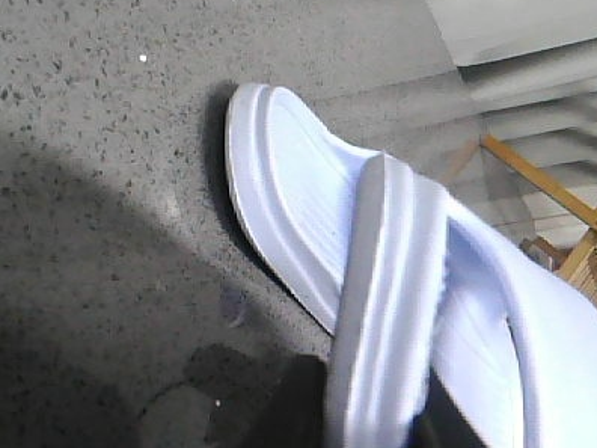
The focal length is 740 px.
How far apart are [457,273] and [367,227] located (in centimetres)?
5.2

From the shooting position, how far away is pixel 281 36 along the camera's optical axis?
1.360ft

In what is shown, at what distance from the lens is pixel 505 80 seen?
1029 millimetres

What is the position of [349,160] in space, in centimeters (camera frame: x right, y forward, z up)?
(2.5, 36.8, 3.2)

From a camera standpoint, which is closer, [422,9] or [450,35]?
[422,9]

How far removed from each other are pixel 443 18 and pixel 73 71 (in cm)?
63.6

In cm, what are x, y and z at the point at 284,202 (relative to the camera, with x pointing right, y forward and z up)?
(-0.6, 30.7, 0.9)

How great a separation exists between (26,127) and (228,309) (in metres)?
0.12

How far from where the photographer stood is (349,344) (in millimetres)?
89

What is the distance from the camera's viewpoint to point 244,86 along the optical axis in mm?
339

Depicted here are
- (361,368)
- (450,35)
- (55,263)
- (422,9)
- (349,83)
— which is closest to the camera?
(361,368)

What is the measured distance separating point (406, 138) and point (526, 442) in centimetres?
52.3

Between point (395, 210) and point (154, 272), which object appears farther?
point (154, 272)

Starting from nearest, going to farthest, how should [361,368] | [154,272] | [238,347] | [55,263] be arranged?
[361,368] → [55,263] → [154,272] → [238,347]

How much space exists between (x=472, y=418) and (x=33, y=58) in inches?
6.92

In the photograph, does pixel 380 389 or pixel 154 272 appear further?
pixel 154 272

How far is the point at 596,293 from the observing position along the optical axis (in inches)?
44.32

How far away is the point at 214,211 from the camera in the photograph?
322mm

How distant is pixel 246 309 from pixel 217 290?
2.5 centimetres

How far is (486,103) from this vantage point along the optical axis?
109.0 centimetres

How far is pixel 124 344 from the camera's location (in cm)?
25.6

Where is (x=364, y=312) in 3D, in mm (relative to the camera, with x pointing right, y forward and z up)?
(8, 89, -11)

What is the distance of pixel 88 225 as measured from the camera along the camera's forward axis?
9.75 inches
